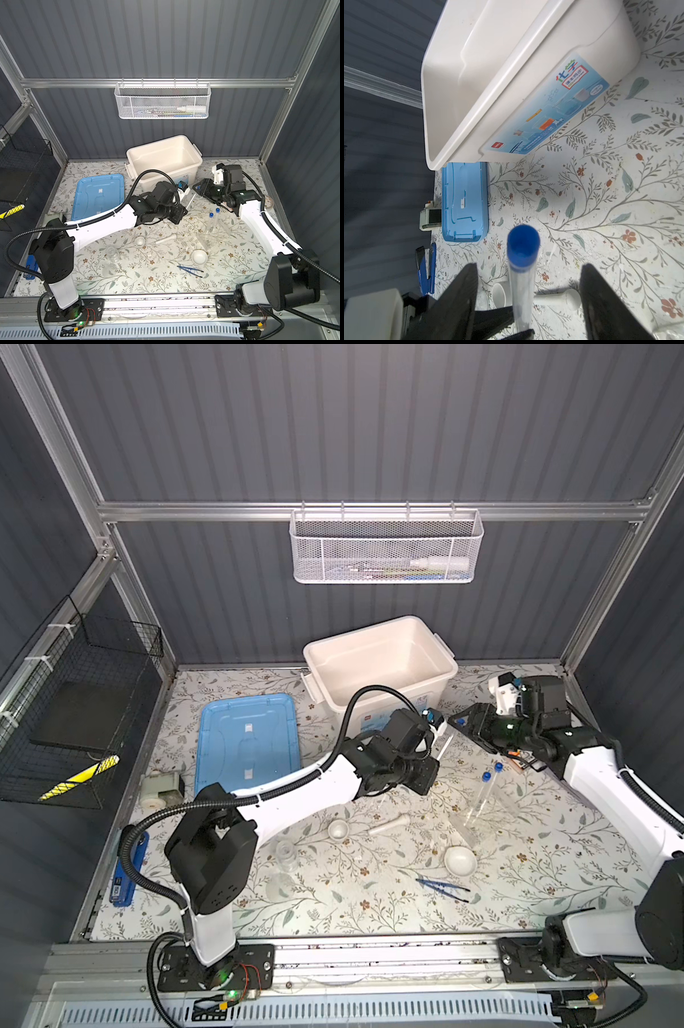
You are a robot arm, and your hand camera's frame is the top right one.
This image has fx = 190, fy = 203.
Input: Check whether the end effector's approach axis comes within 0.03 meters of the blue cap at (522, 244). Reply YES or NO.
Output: YES
